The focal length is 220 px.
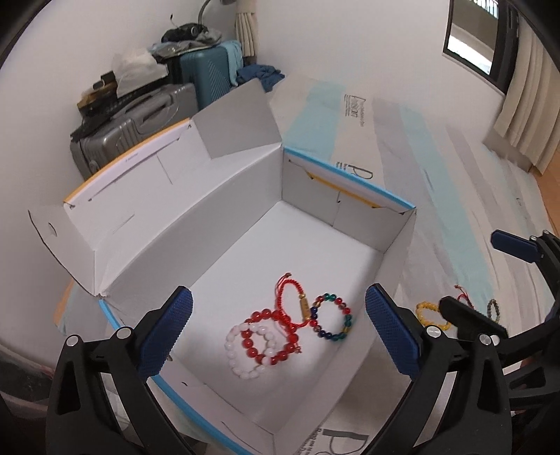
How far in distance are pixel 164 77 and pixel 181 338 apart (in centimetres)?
81.1

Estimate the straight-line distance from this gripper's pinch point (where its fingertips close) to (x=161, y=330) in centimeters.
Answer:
7.6

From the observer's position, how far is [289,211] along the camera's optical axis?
39.6cm

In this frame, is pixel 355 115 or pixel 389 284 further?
pixel 355 115

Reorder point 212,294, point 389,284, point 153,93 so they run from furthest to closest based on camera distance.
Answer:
point 153,93 → point 212,294 → point 389,284

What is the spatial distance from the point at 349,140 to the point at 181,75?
667mm

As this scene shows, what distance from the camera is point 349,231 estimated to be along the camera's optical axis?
0.36 meters

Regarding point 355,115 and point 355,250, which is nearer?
point 355,250

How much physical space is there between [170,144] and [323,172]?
327mm

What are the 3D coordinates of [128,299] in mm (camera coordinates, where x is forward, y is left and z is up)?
(195, 173, -80)

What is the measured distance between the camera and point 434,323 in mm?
263

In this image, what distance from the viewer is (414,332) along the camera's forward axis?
2.53 inches

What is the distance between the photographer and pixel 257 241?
353mm

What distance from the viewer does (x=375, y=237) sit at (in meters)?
0.33

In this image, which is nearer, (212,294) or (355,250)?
(212,294)

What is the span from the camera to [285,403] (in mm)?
199

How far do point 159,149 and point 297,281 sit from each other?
37.7 cm

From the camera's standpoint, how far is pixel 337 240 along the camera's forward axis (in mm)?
358

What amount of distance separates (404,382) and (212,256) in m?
0.35

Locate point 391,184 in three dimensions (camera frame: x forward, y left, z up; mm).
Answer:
(488, -288, 116)

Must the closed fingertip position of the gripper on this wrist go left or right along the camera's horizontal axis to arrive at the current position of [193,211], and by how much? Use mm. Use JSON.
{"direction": "left", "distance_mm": 100}

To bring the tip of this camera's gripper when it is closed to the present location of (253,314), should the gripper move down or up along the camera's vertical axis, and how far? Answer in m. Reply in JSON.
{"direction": "down", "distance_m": 0.075}

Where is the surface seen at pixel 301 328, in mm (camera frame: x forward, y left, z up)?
(262, -31, -130)

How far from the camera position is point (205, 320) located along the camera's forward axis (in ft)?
0.87

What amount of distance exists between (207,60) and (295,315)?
0.86 metres

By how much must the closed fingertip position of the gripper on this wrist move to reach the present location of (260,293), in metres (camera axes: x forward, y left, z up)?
(0.164, 0.025, -0.055)

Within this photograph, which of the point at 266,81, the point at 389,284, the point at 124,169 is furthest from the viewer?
the point at 266,81
